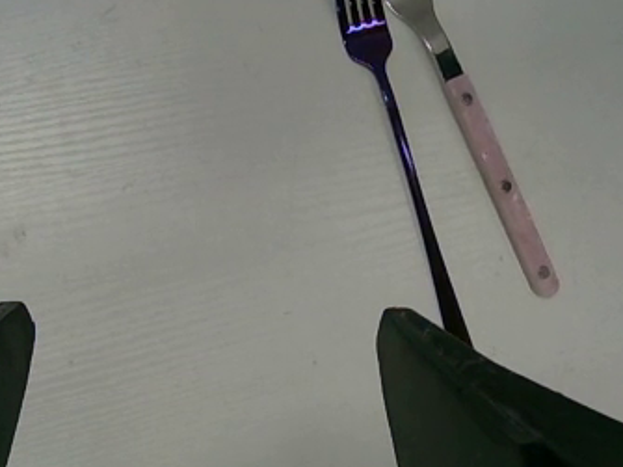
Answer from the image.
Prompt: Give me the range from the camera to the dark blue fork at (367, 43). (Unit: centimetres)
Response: ~35.5 centimetres.

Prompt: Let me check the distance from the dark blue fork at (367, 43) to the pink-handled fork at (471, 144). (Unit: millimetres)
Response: ~70 millimetres.

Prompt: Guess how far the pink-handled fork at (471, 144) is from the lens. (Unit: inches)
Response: ~14.2 inches.

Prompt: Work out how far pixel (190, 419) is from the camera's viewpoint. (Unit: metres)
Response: ~0.328 metres.

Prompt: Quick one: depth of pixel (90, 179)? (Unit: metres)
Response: ~0.326 metres.

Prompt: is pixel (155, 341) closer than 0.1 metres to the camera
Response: Nope.

